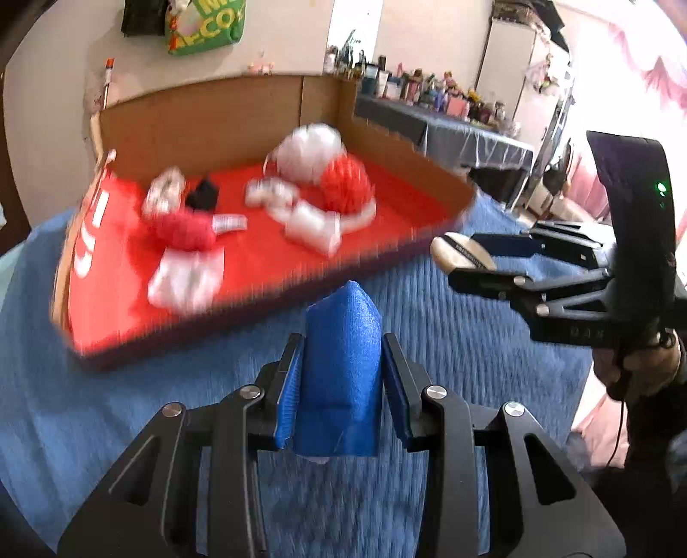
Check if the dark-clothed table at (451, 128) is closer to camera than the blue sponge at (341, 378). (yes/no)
No.
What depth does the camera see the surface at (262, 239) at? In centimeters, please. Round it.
23
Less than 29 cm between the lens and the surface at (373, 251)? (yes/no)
Yes.
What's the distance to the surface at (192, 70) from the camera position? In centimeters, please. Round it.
75
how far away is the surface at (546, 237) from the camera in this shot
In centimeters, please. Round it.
16
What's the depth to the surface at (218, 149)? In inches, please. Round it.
12
